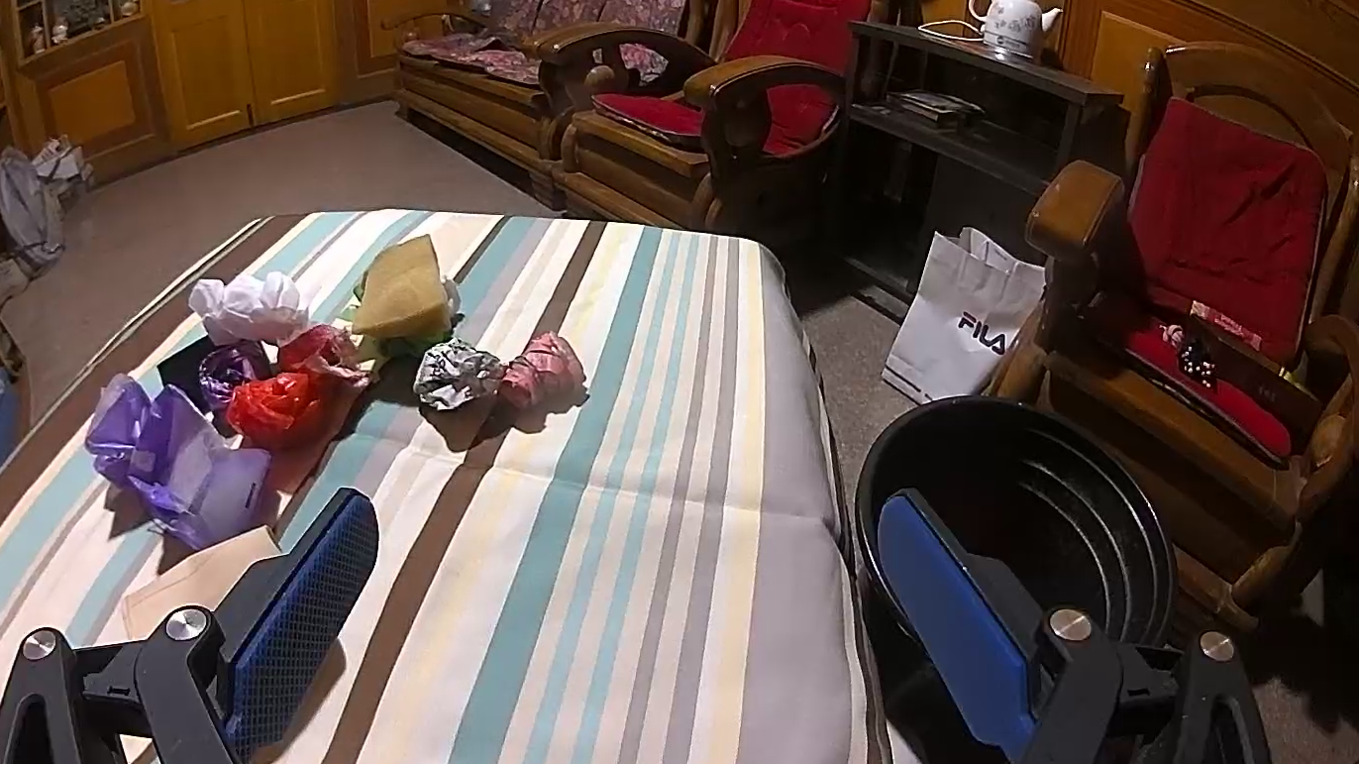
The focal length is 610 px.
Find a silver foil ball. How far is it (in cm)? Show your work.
Position in the image: (454, 370)
Opposite edges: (441, 411), (473, 346)
Size in the image = sqrt((473 - 441)^2 + (411 - 346)^2) = 72 px
Real size: about 4.3 cm
Depth = focal length * real size / size in the image = 610 * 4.3 / 72 = 36.4 cm
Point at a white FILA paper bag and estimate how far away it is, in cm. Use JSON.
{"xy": [963, 318], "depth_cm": 118.0}
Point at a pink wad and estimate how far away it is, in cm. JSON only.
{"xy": [544, 366], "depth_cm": 36.7}
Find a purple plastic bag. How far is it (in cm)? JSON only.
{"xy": [177, 456], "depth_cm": 25.2}
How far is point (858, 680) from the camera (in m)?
0.230
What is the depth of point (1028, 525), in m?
0.386
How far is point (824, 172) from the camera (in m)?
1.643
